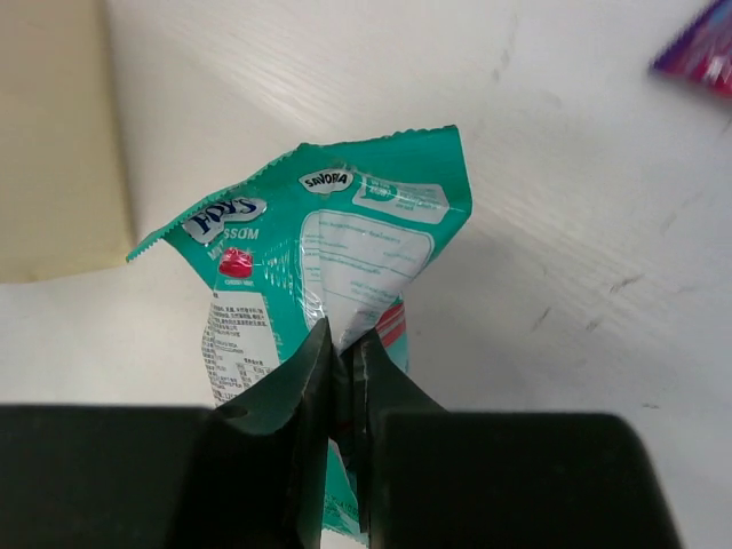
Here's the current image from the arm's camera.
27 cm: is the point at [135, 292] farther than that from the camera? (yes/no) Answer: yes
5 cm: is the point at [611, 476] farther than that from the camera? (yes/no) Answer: no
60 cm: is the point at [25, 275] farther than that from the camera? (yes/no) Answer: no
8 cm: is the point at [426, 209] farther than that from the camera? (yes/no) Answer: yes
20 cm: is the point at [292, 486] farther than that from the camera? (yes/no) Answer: no
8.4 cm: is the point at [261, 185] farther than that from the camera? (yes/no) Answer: yes
